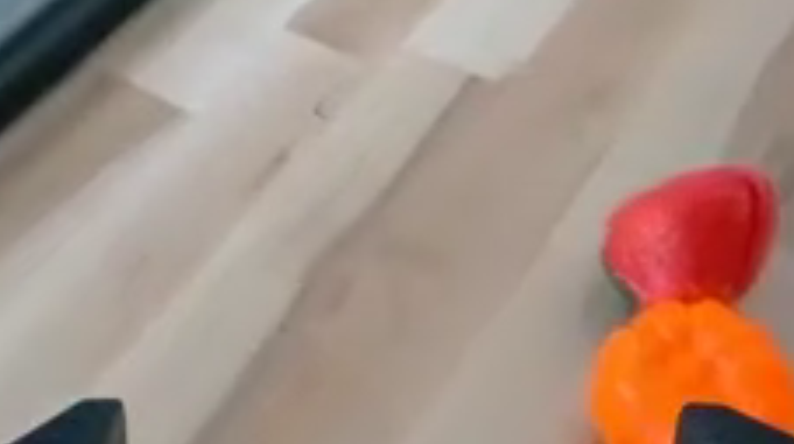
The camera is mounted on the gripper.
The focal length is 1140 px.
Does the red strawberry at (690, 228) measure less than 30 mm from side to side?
no

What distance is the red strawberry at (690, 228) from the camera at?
The range from the camera to the red strawberry at (690, 228) is 12 in.

